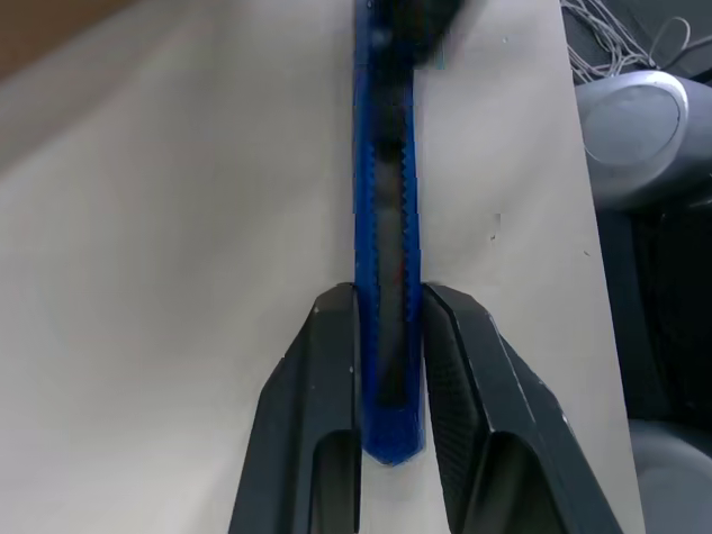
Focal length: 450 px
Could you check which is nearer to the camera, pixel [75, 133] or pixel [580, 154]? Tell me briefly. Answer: Going with pixel [75, 133].
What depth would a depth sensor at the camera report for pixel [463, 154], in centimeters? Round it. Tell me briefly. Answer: That's 12 centimeters.
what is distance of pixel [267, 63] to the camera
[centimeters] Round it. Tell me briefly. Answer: 12 centimeters, roughly.
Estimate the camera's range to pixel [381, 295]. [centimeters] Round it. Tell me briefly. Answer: It's 10 centimeters away.
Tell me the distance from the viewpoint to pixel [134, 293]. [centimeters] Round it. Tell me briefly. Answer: Maybe 10 centimeters.
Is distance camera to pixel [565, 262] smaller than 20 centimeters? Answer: Yes
